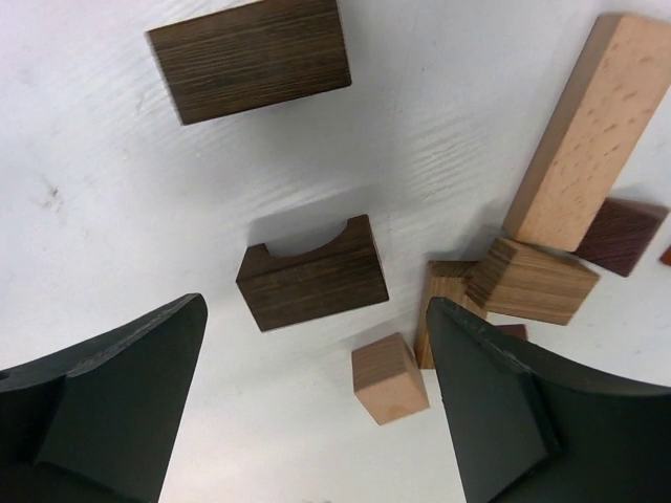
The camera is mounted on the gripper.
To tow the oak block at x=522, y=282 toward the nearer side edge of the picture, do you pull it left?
No
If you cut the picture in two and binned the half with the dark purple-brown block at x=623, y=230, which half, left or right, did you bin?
Right
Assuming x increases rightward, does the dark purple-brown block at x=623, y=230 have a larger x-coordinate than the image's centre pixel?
Yes
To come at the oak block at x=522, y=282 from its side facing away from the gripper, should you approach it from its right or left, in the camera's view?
Right
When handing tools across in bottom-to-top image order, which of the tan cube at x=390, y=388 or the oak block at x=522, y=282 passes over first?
The tan cube
